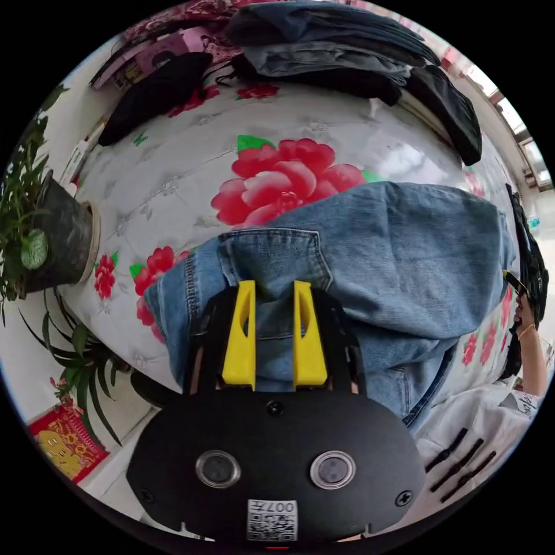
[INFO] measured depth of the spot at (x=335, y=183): 184mm
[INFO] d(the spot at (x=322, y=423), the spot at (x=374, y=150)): 330mm
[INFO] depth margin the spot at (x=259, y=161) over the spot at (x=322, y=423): 143mm
